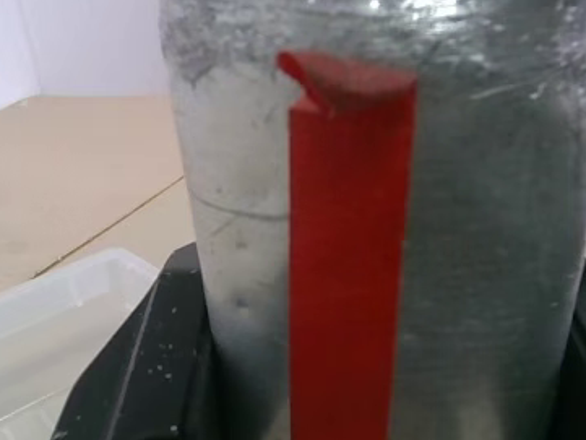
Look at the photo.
> Straight-line distance, the surface at (47,258) to the surface at (455,416)? (in cm) Round it. Spell it out.
Thirty-six centimetres.
> Range to the surface at (455,416)? (in cm) Round it. Spell it out.
Six centimetres.
> camera to the surface at (583,224) distance pls
(in cm) Round it. Spell it out.
Six centimetres.
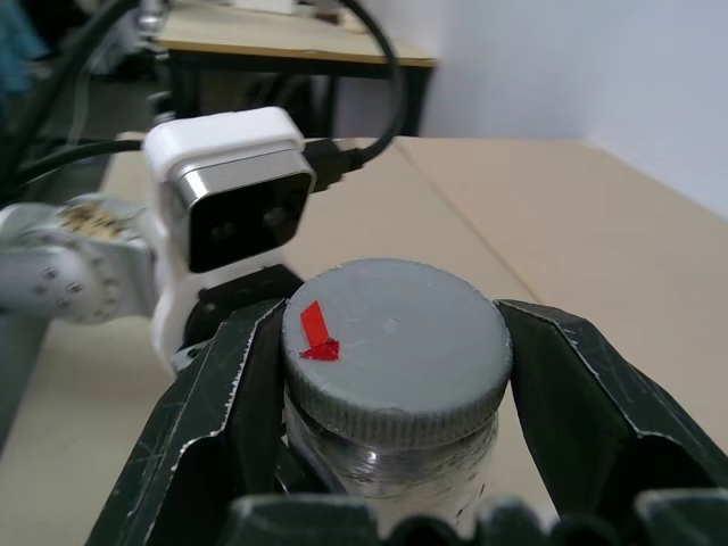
> Straight-line distance, the surface at (411,314) to the lid seen at (397,342)? (in cm) Round it. Spell it out.
One centimetre.
> Range to the surface at (513,283)? (in cm) Round it. Spell it out.
Forty-three centimetres.
> camera to the surface at (180,134) distance pls
(in cm) Round it. Spell it out.
Thirteen centimetres.
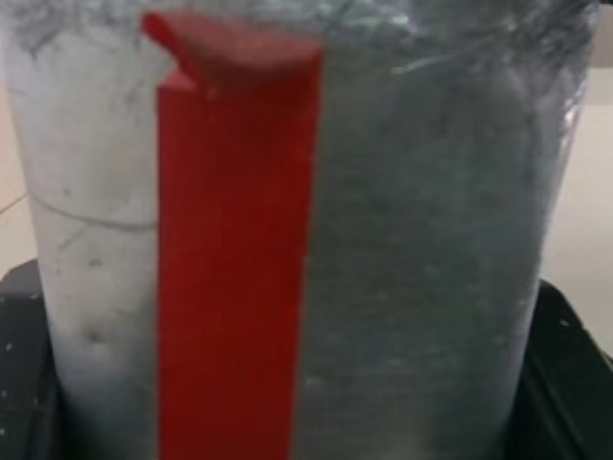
> Straight-line distance, the surface at (30,26) to the surface at (154,303)? (in cm) Round it. Spell it out.
Two centimetres.
> Range to the surface at (368,440)? (in cm) Round it. Spell it out.
Six centimetres.
> camera to the surface at (154,303) distance pls
(in cm) Round it. Spell it out.
Six centimetres.
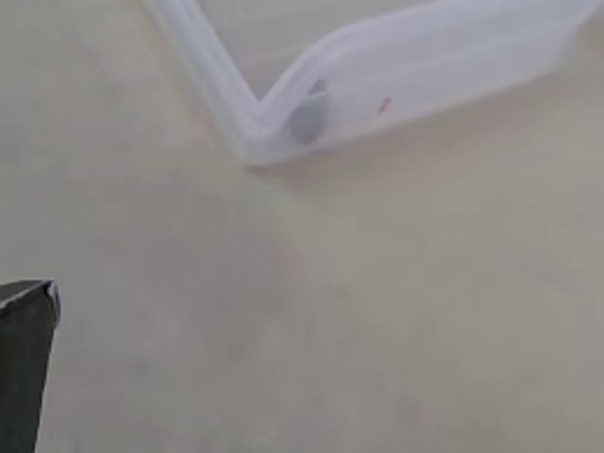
> Straight-line distance, the surface at (336,300) to the surface at (19,307)? (in cm) Round it. Spell it out.
Thirteen centimetres.
> Range to the surface at (334,215)? (in cm) Round it. Spell it out.
Twenty-two centimetres.
> camera to the surface at (390,31) distance pls
(in cm) Round it. Spell it out.
Twenty centimetres.
